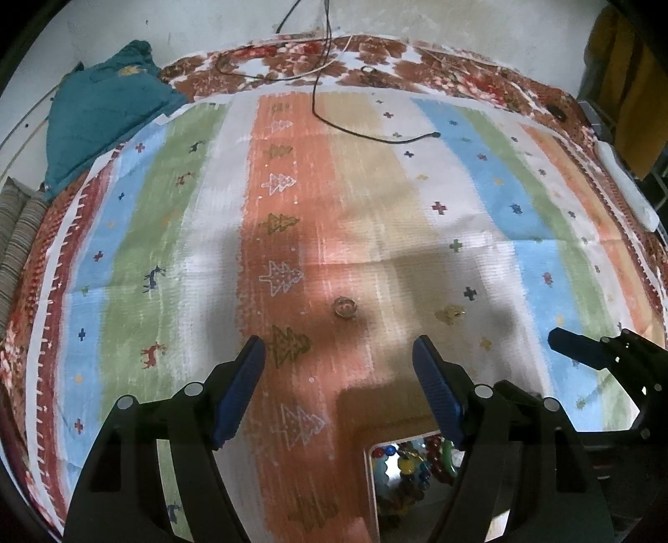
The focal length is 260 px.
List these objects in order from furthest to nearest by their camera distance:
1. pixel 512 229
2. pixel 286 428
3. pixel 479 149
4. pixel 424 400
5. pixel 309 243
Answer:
pixel 479 149, pixel 512 229, pixel 309 243, pixel 424 400, pixel 286 428

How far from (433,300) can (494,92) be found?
765 mm

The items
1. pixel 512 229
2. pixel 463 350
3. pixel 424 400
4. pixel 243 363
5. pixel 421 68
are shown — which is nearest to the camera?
pixel 243 363

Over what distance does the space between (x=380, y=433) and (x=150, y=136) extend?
1.913 ft

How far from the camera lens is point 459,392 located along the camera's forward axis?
0.07m

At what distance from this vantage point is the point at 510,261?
0.26 meters

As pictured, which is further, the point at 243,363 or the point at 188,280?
the point at 188,280

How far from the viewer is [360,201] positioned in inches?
11.47

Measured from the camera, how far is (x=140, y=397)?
171 millimetres

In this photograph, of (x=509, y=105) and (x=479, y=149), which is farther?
(x=509, y=105)

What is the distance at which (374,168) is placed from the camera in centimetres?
32.2

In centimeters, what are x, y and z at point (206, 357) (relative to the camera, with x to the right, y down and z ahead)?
(-11.7, 7.2, 19.7)

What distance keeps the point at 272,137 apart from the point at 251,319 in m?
0.28

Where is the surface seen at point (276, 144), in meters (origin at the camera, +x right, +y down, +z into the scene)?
(-0.090, -0.191, 0.332)

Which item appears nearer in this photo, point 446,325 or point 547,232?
point 446,325

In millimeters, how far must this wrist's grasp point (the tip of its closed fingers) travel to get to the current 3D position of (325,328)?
93

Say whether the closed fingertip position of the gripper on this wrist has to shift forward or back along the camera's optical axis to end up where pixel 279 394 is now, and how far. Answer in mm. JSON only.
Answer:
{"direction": "forward", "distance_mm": 57}

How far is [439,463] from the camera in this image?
0.17 metres

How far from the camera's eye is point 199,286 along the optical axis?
0.23 metres

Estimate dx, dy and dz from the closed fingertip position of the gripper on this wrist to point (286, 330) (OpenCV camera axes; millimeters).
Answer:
(-45, 13, 87)

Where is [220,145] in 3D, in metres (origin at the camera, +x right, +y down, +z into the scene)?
(-0.183, -0.203, 0.331)

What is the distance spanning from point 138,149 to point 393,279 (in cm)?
49.1

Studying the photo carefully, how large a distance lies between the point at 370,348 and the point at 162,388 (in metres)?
0.20

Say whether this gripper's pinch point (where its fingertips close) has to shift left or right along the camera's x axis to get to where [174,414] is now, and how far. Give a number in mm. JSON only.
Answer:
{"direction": "left", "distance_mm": 52}

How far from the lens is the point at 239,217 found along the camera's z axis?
0.27 meters

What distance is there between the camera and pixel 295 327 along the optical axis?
0.22 m

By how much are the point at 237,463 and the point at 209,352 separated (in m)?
0.10
